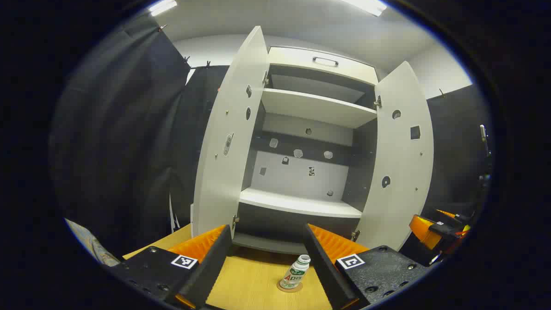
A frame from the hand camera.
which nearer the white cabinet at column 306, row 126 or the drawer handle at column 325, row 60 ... The drawer handle.
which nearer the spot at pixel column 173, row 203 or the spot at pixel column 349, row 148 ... The spot at pixel column 349, row 148.
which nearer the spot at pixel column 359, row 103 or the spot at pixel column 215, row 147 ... The spot at pixel column 215, row 147.
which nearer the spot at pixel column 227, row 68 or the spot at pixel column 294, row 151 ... The spot at pixel column 294, row 151.
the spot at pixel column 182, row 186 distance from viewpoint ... 88.3 cm.
